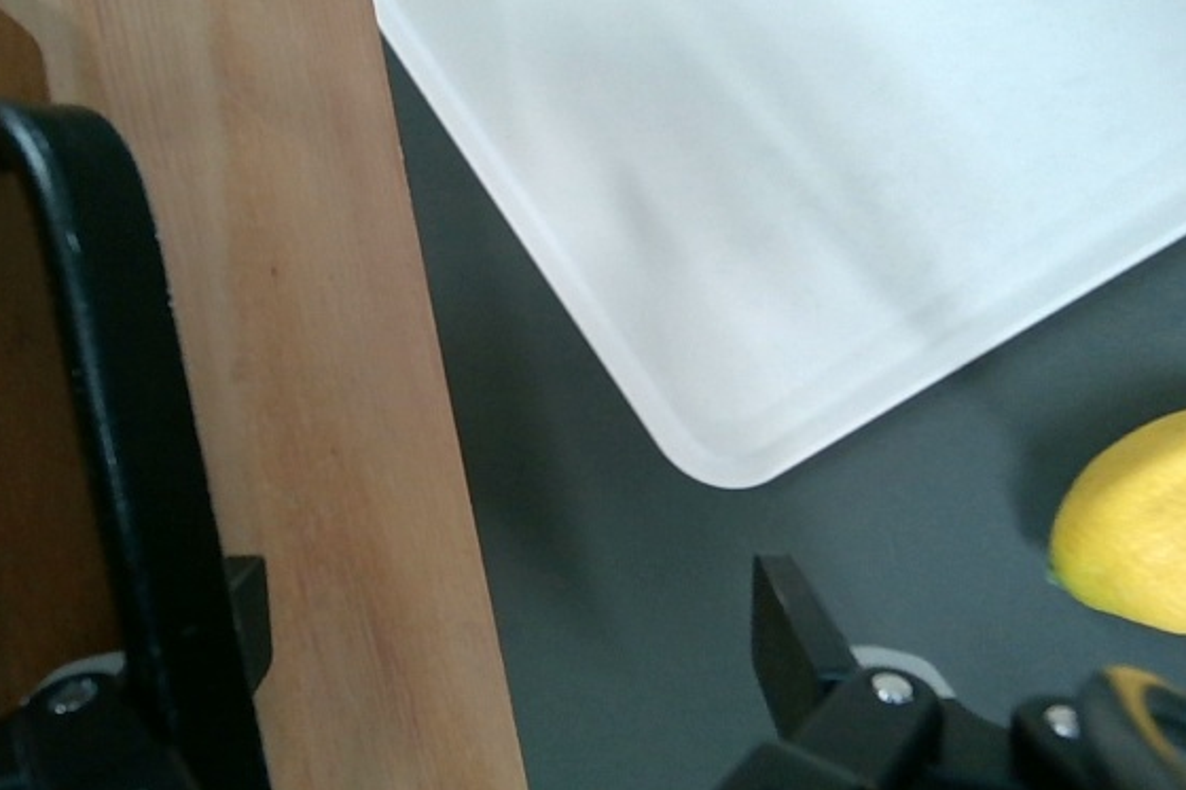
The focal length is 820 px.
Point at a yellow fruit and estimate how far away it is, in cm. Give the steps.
Pixel: (1151, 519)
Edges: (1136, 428), (1136, 621)
Apparent size = 621 - 428 = 193 px
Actual size ≈ 5.8 cm
Distance from the camera = focal length · actual size / apparent size = 820 · 5.8 / 193 = 24.6 cm
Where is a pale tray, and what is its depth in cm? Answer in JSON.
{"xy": [801, 100], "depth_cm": 30.6}
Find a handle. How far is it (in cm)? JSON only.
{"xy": [104, 373], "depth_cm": 10.3}
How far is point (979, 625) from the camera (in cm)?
30.0
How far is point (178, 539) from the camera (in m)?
0.108
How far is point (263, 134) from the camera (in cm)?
18.7
